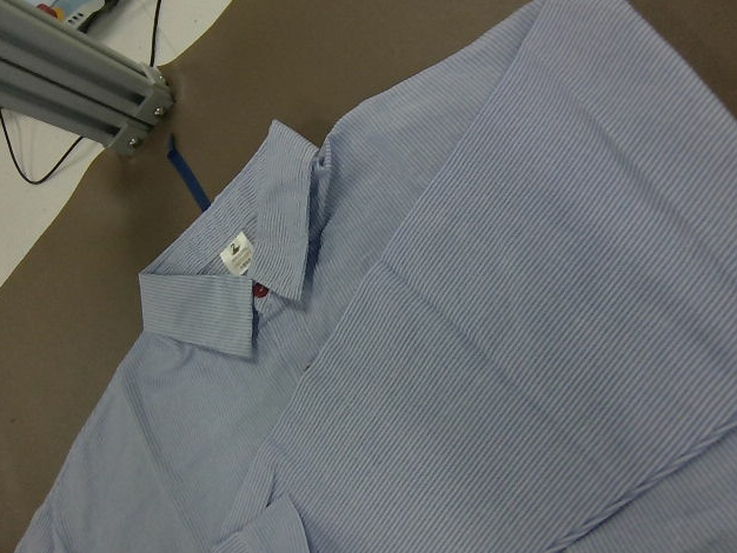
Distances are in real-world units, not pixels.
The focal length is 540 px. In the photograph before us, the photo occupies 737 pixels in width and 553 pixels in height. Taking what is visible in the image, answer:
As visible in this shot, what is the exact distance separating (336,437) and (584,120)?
231mm

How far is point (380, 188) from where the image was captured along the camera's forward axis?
34.5 centimetres

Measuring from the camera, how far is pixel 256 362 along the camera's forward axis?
372 millimetres

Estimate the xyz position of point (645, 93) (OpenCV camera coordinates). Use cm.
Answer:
(14.1, -9.3, 27.4)

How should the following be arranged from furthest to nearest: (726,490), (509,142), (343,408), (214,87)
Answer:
(214,87) → (343,408) → (509,142) → (726,490)

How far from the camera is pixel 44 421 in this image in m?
0.468

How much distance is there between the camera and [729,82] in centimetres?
26.3

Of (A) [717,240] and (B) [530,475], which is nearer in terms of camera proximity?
(A) [717,240]

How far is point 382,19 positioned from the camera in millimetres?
358

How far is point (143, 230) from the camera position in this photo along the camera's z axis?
438 mm

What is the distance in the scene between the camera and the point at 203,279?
0.396 meters

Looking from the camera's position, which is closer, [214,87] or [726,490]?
[726,490]

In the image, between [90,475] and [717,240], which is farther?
[90,475]

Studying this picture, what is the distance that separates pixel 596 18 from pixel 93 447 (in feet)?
1.518

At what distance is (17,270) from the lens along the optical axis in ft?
1.666

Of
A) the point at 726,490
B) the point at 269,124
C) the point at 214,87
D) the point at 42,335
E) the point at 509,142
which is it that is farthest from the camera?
the point at 42,335

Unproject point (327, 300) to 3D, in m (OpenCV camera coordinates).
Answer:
(-0.026, 0.015, 0.350)

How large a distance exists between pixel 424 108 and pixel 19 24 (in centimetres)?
25.0

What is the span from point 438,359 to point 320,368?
0.079 meters

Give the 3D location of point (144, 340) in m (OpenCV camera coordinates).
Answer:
(-0.174, 0.050, 0.423)

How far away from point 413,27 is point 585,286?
0.643ft

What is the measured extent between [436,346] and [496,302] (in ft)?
0.139

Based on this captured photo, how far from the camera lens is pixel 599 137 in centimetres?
28.3
